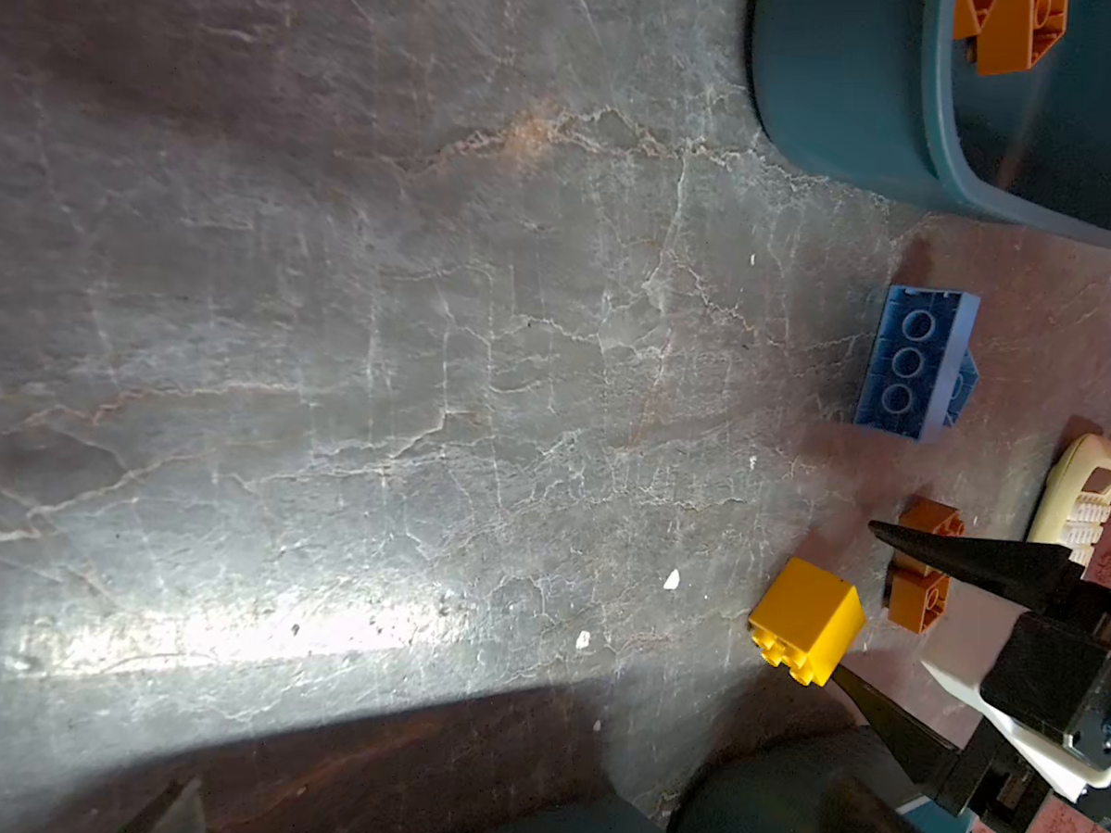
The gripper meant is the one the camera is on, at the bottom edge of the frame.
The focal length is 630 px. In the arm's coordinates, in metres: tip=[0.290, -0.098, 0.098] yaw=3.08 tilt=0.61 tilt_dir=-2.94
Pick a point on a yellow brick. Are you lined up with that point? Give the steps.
Yellow brick: at (805, 619)
Where the gripper would land if it went straight down: (313, 567)
Gap right in the image: about 0.218 m
Gap up in the image: about -0.082 m
Image right, in the arm's axes = (cos(yaw), sin(yaw)) = (cos(3.08), sin(3.08)) = (-0.998, 0.062)
Image up, in the arm's axes = (-sin(yaw), cos(yaw)) = (-0.062, -0.998)
Move = gap right * image right + gap up * image up = 0.218 * (-0.998, 0.062) + (-0.082) * (-0.062, -0.998) = (-0.212, 0.095) m
Goal = tip + move = (0.290, -0.098) + (-0.212, 0.095) = (0.078, -0.003) m
Distance to move = sqrt((-0.212)^2 + 0.095^2) = 0.232 m
Lined up (within 0.02 m)? 0.232 >= 0.02, so no
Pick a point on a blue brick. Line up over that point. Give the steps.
Blue brick: at (928, 318)
Where the gripper would land if it went straight down: (313, 567)
Gap right in the image: about 0.279 m
Gap up in the image: about 0.046 m
Image right, in the arm's axes = (cos(yaw), sin(yaw)) = (cos(3.08), sin(3.08)) = (-0.998, 0.062)
Image up, in the arm's axes = (-sin(yaw), cos(yaw)) = (-0.062, -0.998)
Move = gap right * image right + gap up * image up = 0.279 * (-0.998, 0.062) + 0.046 * (-0.062, -0.998) = (-0.281, -0.029) m
Goal = tip + move = (0.290, -0.098) + (-0.281, -0.029) = (0.009, -0.127) m
Distance to move = sqrt((-0.281)^2 + (-0.029)^2) = 0.282 m
Lined up to begin with (within 0.02 m)? 0.282 >= 0.02, so no
